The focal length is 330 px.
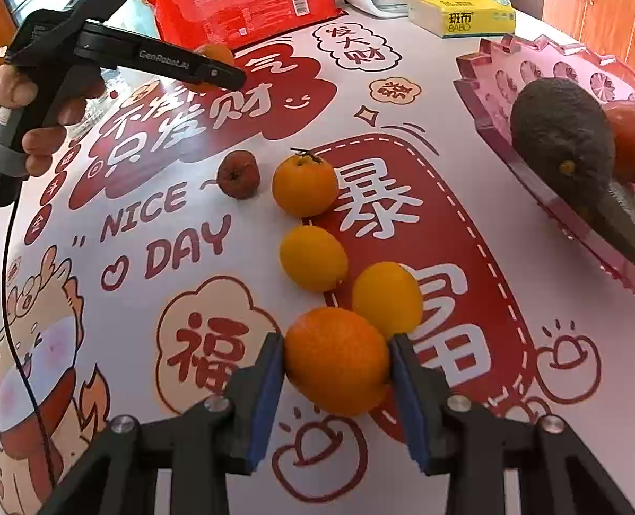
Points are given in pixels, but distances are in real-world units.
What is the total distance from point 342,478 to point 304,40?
19.50 inches

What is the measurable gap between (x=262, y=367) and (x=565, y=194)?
0.428ft

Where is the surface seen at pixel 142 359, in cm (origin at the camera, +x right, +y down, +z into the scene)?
(-10.6, 6.1, 16.9)

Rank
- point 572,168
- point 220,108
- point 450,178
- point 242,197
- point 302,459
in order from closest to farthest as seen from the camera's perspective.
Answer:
point 572,168
point 302,459
point 450,178
point 242,197
point 220,108

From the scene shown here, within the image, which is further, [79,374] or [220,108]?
[220,108]

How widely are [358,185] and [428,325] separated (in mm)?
104

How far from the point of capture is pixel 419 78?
0.913ft

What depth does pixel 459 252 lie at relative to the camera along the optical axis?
168 mm

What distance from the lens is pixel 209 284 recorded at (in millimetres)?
189

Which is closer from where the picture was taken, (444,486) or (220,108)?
(444,486)

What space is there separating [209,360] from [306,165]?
12.1cm

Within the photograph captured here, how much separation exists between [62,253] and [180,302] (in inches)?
6.89

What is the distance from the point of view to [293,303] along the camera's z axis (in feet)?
0.564

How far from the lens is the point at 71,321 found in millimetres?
196

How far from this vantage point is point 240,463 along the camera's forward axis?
0.063 metres

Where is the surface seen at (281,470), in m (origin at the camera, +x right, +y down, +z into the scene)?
(-0.018, 0.098, 0.126)

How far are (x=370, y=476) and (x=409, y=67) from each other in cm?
35.6

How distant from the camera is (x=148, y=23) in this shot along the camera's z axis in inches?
18.28

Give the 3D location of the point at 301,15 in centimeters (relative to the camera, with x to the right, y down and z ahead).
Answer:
(-3.1, -38.1, 40.7)

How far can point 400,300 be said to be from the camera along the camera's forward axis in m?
0.136

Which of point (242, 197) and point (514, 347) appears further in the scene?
point (242, 197)

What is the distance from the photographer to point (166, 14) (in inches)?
12.88

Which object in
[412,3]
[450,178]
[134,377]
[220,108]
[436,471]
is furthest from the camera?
[412,3]
